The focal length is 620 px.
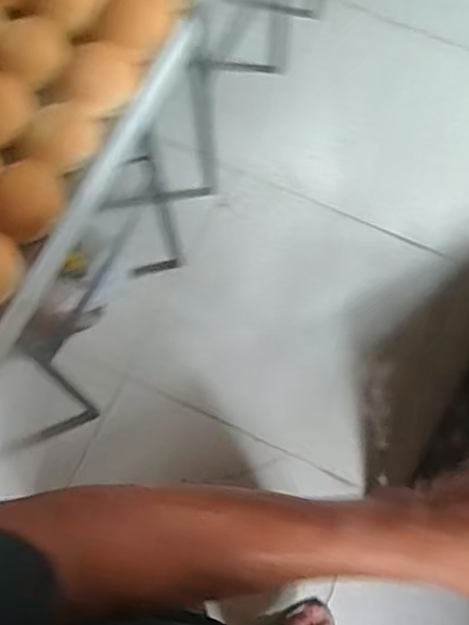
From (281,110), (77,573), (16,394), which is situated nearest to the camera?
(77,573)

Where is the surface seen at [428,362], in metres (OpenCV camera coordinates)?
(0.402, 0.106, 1.302)

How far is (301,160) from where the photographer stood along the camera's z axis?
63.78 inches

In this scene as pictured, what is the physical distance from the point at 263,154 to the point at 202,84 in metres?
0.444

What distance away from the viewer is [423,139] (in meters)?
1.600

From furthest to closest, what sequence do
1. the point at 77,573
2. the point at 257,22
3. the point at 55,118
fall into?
1. the point at 257,22
2. the point at 55,118
3. the point at 77,573

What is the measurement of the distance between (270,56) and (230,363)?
29.54 inches

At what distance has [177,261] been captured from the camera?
1410 millimetres

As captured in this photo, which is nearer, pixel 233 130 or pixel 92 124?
pixel 92 124

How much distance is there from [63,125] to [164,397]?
0.796 metres

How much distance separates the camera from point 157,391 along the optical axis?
1.409m

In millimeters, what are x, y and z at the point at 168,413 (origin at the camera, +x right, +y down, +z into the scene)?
(-150, 230, 1402)

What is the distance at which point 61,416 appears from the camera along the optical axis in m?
1.302

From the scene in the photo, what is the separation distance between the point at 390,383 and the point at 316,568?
41.31 inches

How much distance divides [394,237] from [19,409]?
0.961 metres

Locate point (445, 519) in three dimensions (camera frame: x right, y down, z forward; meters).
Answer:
(0.119, 0.117, 0.348)

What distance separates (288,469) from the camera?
1.347m

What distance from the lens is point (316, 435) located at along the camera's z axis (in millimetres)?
1413

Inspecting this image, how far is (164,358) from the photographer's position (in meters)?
1.434

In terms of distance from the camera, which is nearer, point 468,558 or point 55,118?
point 468,558

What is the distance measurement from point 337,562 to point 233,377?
1.098 metres

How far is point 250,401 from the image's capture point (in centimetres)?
143.5

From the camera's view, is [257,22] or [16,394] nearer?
[16,394]
